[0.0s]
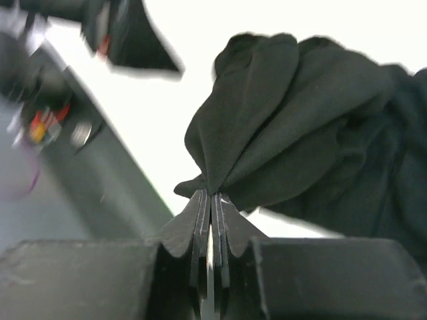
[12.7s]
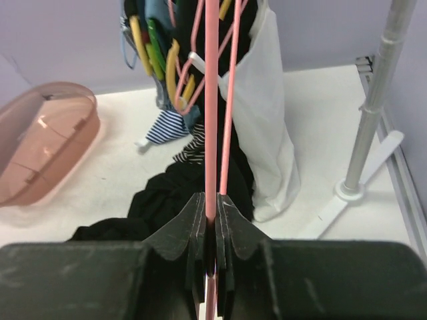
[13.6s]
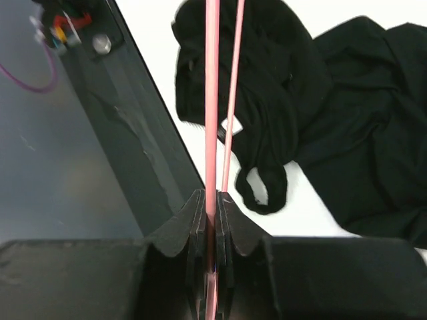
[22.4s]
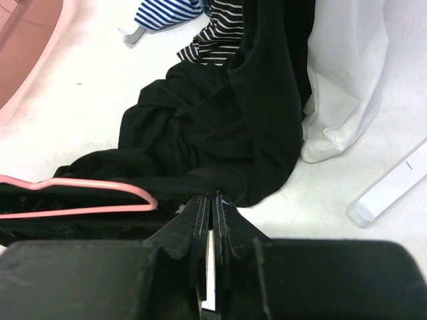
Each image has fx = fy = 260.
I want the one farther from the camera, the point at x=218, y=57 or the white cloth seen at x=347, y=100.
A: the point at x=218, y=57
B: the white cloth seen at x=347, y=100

A

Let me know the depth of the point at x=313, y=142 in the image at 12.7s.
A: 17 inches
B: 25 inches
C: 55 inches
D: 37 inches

B

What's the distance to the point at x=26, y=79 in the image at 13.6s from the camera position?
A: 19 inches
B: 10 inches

A

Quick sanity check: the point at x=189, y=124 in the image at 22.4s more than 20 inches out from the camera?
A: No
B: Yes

A

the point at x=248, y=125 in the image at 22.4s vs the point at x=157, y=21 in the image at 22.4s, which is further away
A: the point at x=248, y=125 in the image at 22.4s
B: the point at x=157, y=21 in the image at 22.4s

B

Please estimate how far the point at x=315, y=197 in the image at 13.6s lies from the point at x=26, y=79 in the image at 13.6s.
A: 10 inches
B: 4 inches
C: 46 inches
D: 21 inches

D

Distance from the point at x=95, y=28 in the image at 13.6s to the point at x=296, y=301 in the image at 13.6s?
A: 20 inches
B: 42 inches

A

